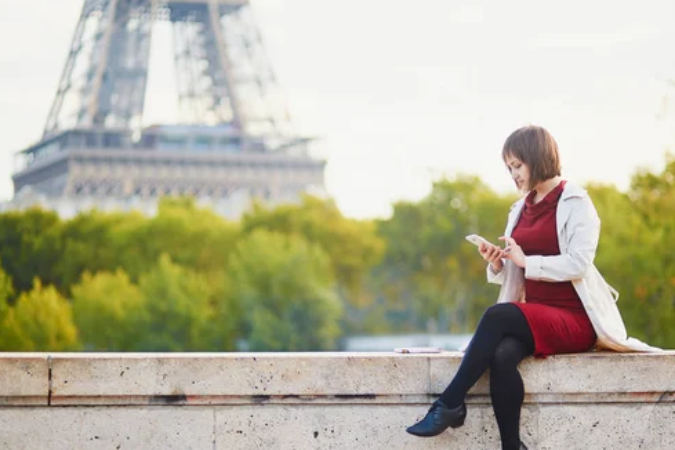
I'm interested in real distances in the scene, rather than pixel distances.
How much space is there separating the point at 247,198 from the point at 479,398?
234 feet

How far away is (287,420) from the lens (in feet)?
23.6

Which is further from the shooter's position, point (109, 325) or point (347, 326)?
point (347, 326)

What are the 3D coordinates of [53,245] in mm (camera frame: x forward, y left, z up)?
(56765, 11748, -828)

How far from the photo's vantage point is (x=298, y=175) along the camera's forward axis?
254ft

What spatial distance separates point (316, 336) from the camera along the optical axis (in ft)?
170

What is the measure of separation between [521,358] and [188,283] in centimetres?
4478

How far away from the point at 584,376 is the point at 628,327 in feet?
110

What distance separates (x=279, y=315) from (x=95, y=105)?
104 feet

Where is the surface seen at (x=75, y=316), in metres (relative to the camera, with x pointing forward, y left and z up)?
(50.55, 9.66, -3.38)

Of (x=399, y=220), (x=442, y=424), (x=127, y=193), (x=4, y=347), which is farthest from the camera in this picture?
(x=127, y=193)

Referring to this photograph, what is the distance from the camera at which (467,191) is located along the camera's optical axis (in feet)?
195

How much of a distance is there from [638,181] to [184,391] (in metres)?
39.8

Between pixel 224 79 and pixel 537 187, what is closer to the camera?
pixel 537 187

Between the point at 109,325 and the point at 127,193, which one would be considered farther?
the point at 127,193

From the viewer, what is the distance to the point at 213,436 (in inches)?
282

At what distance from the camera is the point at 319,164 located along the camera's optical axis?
77496mm

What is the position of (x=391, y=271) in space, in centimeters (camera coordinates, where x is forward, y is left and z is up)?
(6507, -256, -220)

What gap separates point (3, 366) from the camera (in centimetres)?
702

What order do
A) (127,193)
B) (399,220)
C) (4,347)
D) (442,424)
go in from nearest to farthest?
(442,424), (4,347), (399,220), (127,193)

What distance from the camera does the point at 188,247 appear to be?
2323 inches

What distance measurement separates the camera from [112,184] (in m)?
76.7

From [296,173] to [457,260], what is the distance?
64.6 ft
